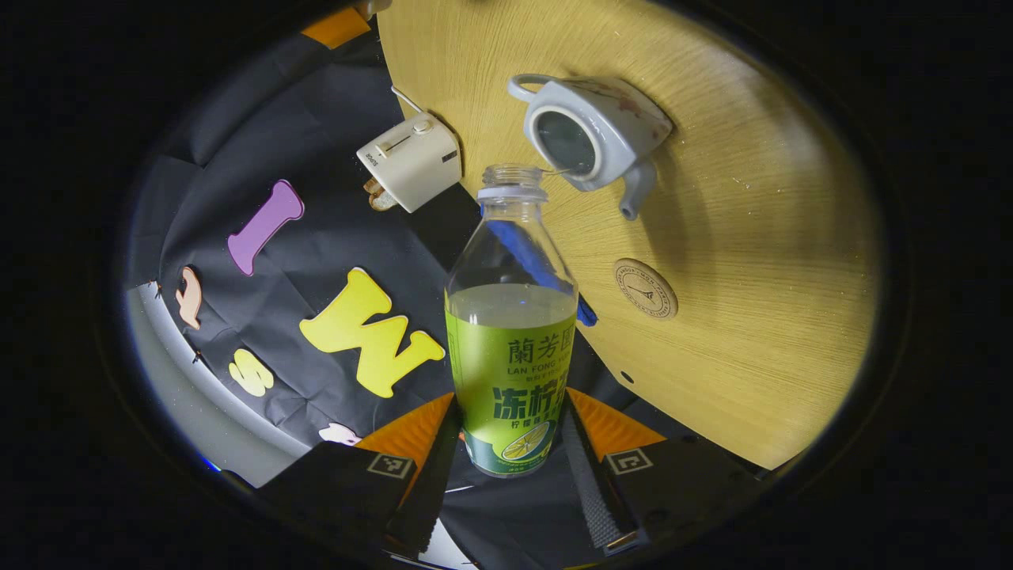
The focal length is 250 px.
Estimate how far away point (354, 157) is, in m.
0.46
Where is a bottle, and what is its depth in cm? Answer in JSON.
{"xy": [511, 286], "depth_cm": 9.5}
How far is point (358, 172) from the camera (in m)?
0.49
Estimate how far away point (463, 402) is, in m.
0.11
